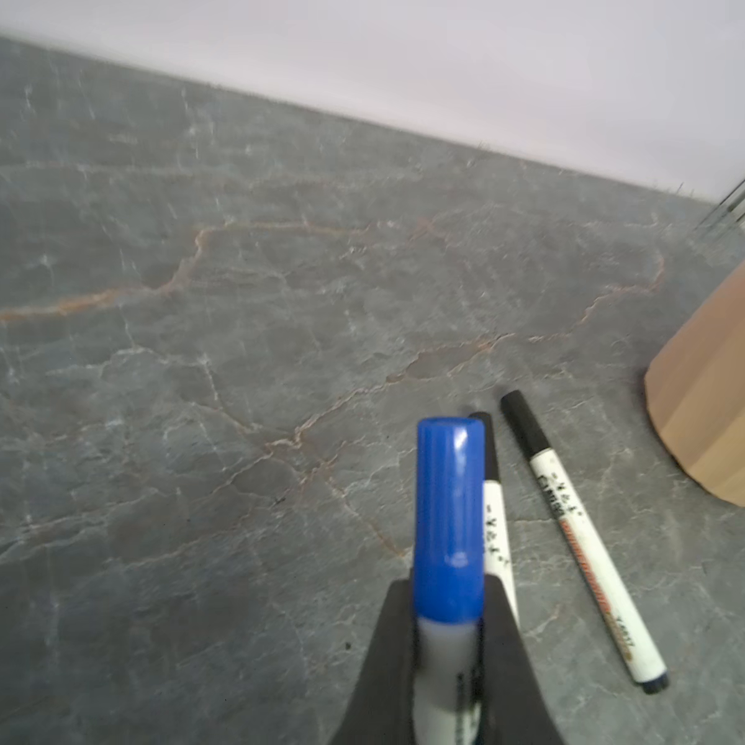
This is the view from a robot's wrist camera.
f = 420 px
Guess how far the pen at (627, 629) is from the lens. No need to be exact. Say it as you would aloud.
eighteen centimetres
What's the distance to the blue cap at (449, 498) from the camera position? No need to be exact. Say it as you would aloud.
eight centimetres
